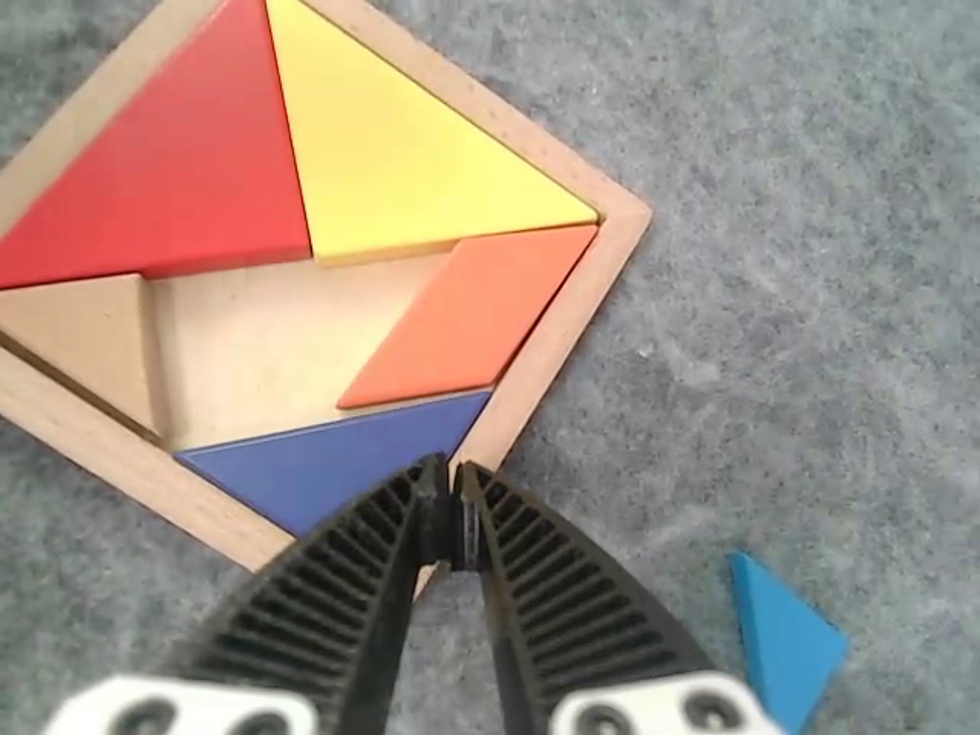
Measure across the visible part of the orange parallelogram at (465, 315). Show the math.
Real span ≈ 2.6 cm
Opposite edges: (425, 285), (515, 353)
Span in pixels = √((515 − 425)² + (353 − 285)²) = 113 px
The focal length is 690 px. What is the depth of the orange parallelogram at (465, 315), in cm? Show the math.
Distance = focal length × real span ÷ span in pixels = 690 × 2.6 ÷ 113 = 15.9 cm
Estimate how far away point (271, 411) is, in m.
0.15
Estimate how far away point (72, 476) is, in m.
0.14
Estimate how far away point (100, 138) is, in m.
0.15
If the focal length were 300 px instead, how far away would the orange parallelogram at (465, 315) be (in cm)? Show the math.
Distance = focal length × real span ÷ span in pixels = 300 × 2.6 ÷ 113 = 6.9 cm
